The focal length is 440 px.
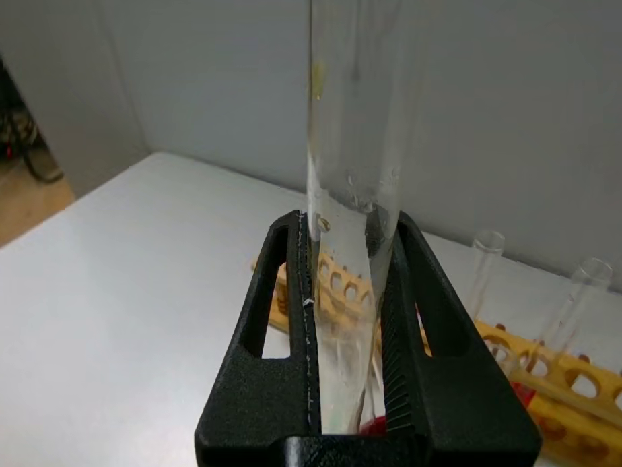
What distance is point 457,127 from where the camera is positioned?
1.523ft

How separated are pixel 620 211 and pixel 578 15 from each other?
18.7 cm

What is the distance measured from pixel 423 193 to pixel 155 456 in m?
0.397

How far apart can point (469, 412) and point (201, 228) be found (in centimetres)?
52.6

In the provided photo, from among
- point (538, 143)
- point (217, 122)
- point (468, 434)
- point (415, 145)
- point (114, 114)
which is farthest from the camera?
point (114, 114)

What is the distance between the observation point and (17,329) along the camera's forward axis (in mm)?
466

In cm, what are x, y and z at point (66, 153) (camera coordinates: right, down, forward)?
(-56.6, -18.5, 100.6)

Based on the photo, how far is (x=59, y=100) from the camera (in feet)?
2.901

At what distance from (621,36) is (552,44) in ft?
0.158

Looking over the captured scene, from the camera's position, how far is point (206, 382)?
0.409 metres

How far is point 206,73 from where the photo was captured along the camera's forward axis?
61.3 cm

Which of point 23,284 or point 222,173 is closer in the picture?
point 23,284

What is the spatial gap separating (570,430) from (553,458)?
26 mm

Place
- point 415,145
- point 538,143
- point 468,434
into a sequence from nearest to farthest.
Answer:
point 468,434 < point 538,143 < point 415,145

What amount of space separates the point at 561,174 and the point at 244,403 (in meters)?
0.429

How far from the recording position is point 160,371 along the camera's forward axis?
420 millimetres

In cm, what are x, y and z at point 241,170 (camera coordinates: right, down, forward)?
(-11.0, -10.0, 69.5)

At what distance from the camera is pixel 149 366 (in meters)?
0.426

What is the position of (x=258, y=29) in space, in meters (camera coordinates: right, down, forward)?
(-0.062, -0.243, 0.525)

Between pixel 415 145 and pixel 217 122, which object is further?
pixel 217 122

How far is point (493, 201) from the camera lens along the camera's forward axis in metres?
0.490

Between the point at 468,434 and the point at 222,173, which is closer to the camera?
the point at 468,434

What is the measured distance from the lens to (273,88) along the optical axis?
1.857ft
